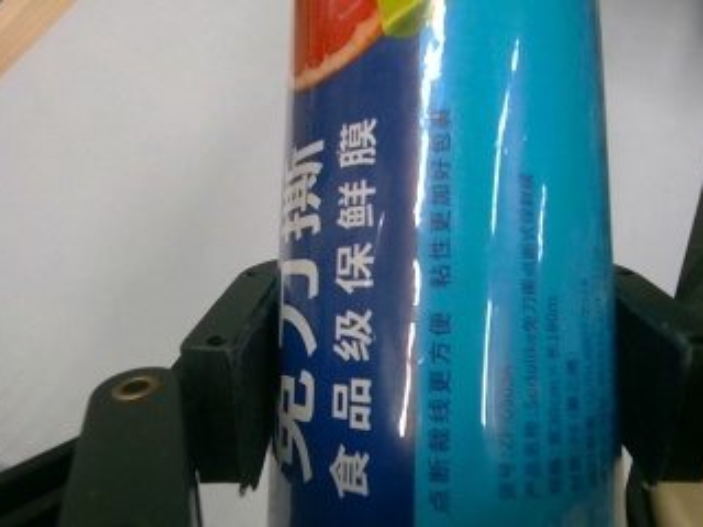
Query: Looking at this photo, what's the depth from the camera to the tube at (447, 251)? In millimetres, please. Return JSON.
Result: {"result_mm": 64}
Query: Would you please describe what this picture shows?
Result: A shiny blue cylindrical package with Chinese writing and a picture of fruit is positioned between the dark jaws of a gripper, in front of a pale surface.
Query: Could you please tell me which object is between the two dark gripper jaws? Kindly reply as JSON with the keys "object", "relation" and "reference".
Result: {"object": "blue cylindrical package", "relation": "between", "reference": "dark gripper jaws"}
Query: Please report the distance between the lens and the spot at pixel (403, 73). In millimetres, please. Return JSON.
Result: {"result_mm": 69}
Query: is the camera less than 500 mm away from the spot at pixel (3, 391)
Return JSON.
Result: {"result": true}
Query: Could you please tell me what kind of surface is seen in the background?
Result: The background is a plain, pale white or greyish surface.
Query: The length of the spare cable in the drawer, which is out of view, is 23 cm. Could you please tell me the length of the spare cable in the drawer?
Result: The spare cable in the drawer is 23 cm long.
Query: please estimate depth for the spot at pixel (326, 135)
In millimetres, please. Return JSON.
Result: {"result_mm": 75}
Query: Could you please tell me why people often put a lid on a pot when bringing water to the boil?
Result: A lid keeps heat in, so the water boils faster and less energy is used.
